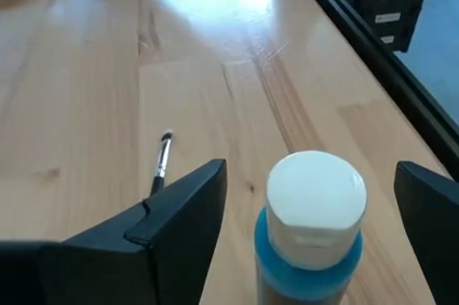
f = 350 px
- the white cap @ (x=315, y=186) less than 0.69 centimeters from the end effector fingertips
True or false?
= False.
